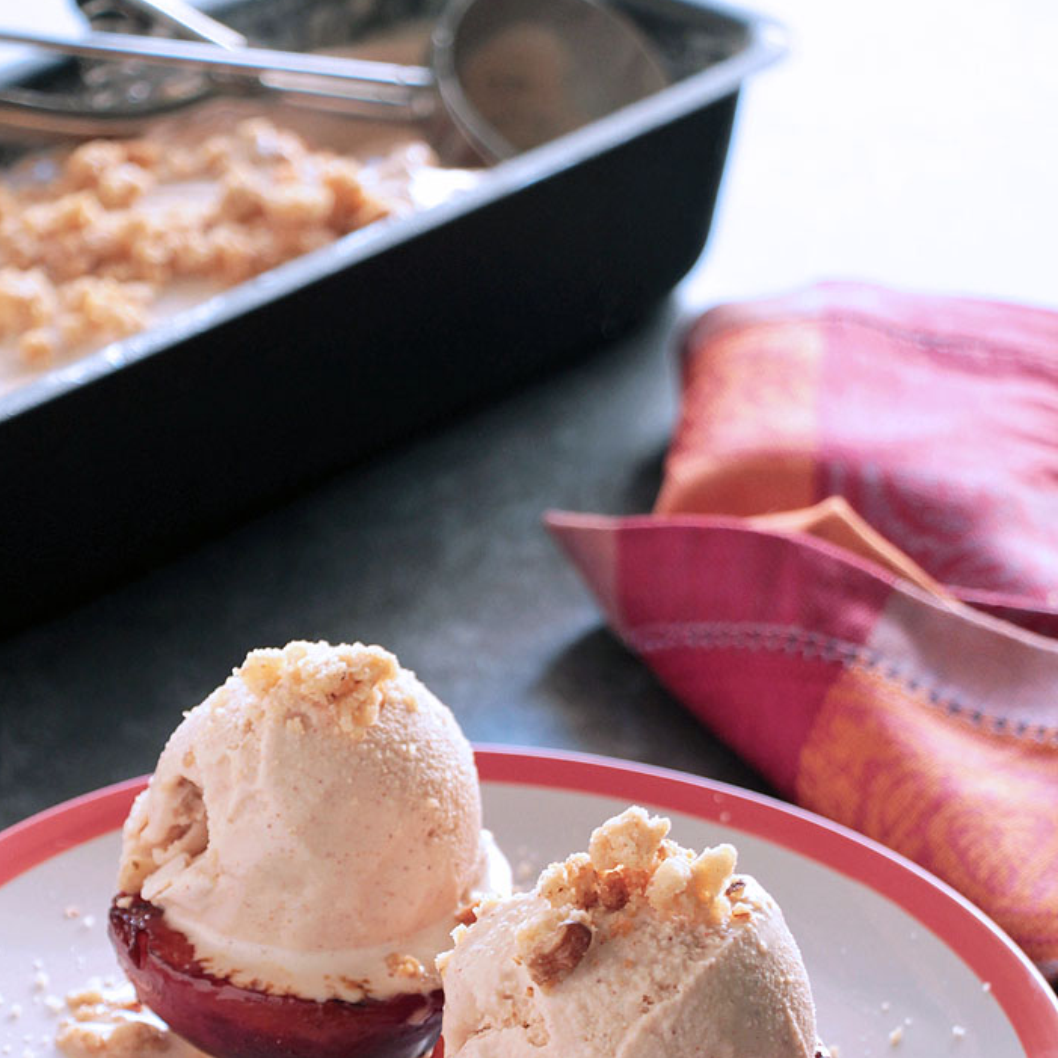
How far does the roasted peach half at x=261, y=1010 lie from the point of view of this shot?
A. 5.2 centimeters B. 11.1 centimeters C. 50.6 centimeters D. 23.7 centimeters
C
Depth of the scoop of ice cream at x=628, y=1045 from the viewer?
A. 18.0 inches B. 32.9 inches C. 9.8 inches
A
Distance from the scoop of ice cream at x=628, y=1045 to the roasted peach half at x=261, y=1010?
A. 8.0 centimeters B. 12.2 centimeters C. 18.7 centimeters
A
